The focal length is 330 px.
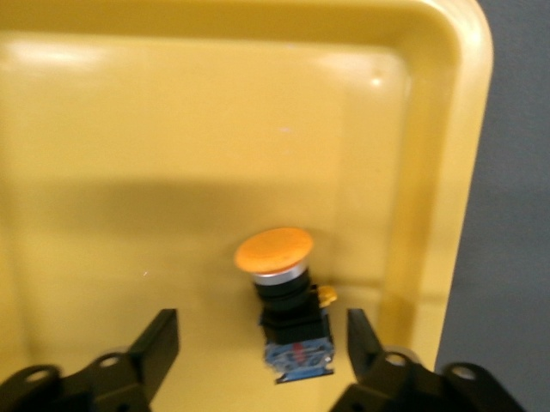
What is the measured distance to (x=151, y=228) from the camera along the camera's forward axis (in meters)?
0.187

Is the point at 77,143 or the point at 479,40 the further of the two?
the point at 77,143

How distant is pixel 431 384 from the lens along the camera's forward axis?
103 mm

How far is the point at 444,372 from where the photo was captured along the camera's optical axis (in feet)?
0.331

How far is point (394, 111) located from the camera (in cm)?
16.7

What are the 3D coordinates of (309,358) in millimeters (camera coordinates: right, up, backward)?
(16, -77, -168)

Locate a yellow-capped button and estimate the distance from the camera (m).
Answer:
[288,296], 0.160 m

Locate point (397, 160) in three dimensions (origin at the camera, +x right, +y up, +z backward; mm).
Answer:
(62, 24, -173)

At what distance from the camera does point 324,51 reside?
0.529ft

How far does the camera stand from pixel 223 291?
19.6cm

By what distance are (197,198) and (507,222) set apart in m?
0.171

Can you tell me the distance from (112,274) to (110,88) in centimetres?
10.4

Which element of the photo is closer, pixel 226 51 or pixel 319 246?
pixel 226 51

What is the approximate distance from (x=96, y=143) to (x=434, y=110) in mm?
170

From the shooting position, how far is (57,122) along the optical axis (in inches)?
6.83

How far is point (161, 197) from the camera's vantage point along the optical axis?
0.598 feet

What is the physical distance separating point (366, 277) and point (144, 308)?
0.133 meters

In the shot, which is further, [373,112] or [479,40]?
[373,112]
